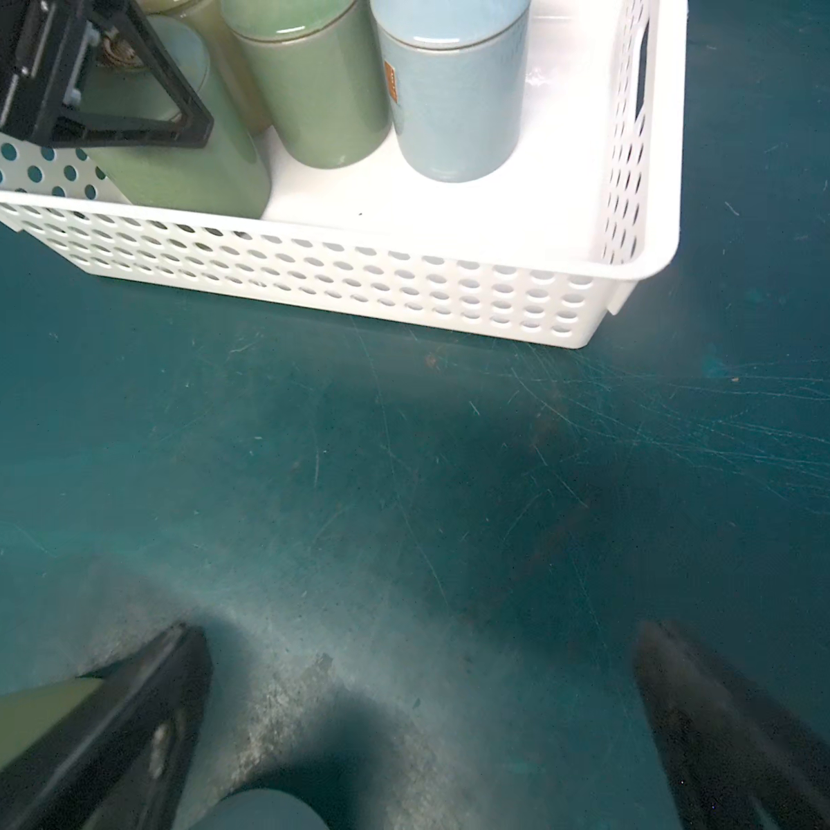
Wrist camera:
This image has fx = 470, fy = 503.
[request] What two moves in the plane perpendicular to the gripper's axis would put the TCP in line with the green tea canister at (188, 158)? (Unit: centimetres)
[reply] 12.0 centimetres left and 8.4 centimetres up
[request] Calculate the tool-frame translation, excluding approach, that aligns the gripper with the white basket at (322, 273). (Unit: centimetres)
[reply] 4.7 centimetres left and 3.6 centimetres up
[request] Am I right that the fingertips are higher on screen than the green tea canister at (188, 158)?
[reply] no
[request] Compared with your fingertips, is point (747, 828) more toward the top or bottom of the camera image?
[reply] bottom
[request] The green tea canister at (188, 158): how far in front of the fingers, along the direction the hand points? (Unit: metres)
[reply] 0.209 metres
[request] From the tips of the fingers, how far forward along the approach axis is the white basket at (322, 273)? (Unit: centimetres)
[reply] 17.2 centimetres
